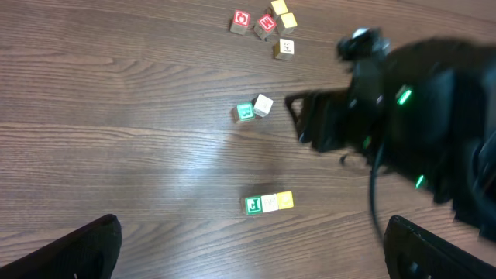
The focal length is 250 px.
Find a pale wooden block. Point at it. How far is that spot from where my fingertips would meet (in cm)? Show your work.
Where the fingertips would meet: at (246, 229), depth ≈ 9.5 cm
Pale wooden block: at (266, 24), depth ≈ 50.1 cm
Forward = object depth - fingertip depth = 50.1 - 9.5 = 40.6 cm
Right of the fingertips ≈ 3.5 cm
Down from the fingertips ≈ -26.5 cm
Straight-line distance = √(forward² + right² + down²) = √(40.6² + 3.5² + (-26.5)²) = 48.6 cm
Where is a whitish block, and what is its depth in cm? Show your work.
Location: (284, 46)
Edge pixels: (274, 49), (294, 49)
Size in the image = 294 - 274 = 20 px
Real size ≈ 3.9 cm
Distance from the camera = focal length · real size / size in the image = 250 · 3.9 / 20 = 48.8 cm
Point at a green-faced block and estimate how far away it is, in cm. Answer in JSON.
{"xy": [253, 201], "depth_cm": 44.4}
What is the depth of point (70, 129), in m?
0.402
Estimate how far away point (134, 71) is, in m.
0.444
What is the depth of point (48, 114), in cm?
39.6
